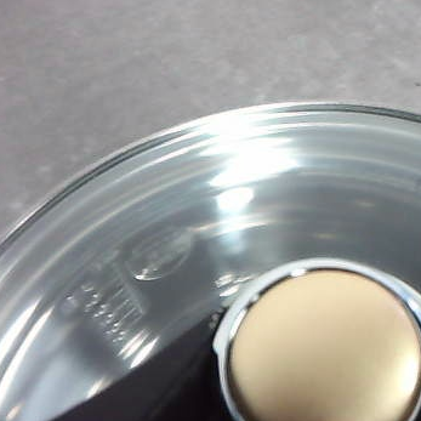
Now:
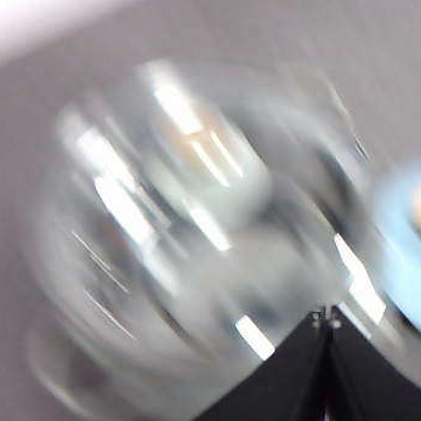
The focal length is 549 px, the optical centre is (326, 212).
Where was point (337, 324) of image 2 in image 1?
on the gripper
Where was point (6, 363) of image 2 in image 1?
out of view
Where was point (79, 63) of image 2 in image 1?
[76, 13]
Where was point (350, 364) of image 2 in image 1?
on the gripper
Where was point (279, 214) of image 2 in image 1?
hidden
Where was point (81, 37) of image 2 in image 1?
out of view
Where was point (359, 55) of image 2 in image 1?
out of view
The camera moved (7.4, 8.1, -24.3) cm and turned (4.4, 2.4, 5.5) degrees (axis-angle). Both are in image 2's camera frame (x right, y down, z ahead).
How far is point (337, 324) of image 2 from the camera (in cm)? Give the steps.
In image 1: it moves with the camera, so can't triangulate
Depth by eye: about 11.8 cm
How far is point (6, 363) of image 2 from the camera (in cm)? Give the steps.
In image 1: out of view, so can't triangulate
Depth by eye: about 46.3 cm
